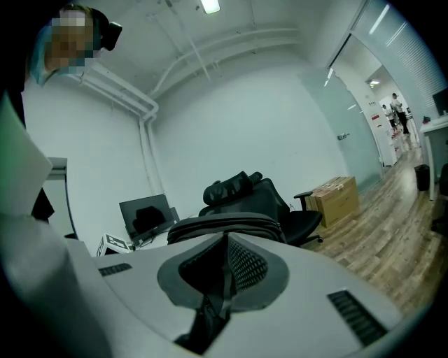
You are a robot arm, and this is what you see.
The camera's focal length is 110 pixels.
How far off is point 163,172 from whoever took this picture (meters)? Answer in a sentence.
Point 163,172 sits about 1.79 metres away.

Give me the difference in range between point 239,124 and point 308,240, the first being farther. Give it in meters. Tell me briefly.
Around 0.67 metres, I think.

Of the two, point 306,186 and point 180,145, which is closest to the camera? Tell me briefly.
Point 306,186.

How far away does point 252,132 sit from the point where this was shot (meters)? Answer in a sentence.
Its depth is about 1.59 metres.

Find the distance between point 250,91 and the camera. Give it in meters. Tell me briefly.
Around 1.59 metres.

